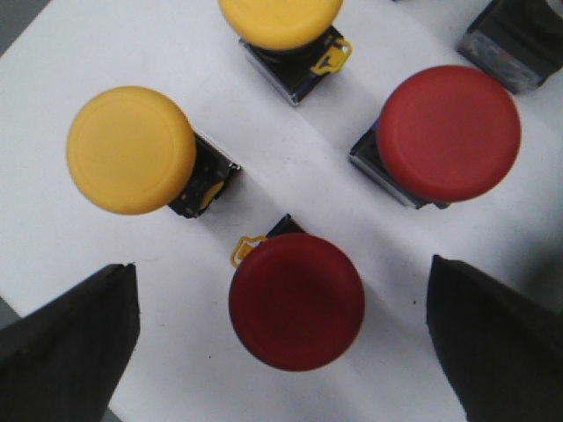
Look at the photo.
Which is the more faraway one, the spot at pixel x=103, y=373 or the spot at pixel x=220, y=54?
the spot at pixel x=220, y=54
Can you tell how far the spot at pixel x=59, y=232 is from the camera? Roughly is fine.
20 cm
Depth of the spot at pixel x=495, y=263 from the viewer? Roughly is fine.
19 cm
distance camera the spot at pixel x=244, y=218
Roughly is fine.
20 cm
What distance is there between the spot at pixel x=244, y=218 and the spot at pixel x=59, y=232? Roughly is fine.
9 cm
Let me know the depth of the spot at pixel x=297, y=405. Roughly is fine.
19 cm
